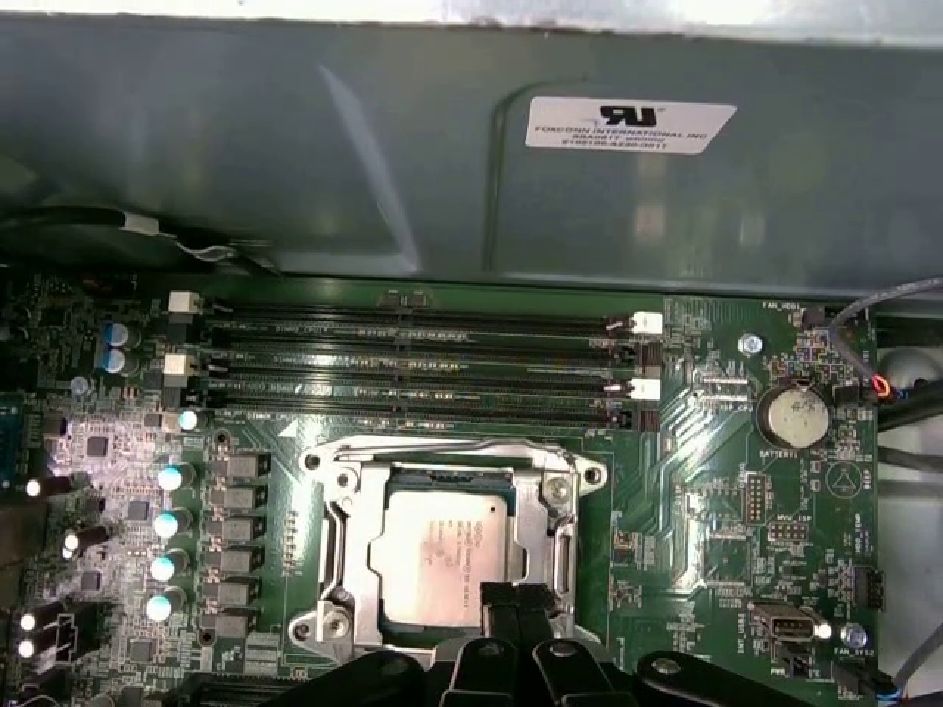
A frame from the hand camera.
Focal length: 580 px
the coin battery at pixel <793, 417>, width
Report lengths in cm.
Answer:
around 2 cm
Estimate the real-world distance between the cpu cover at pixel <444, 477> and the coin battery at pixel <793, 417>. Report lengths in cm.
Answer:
around 12 cm
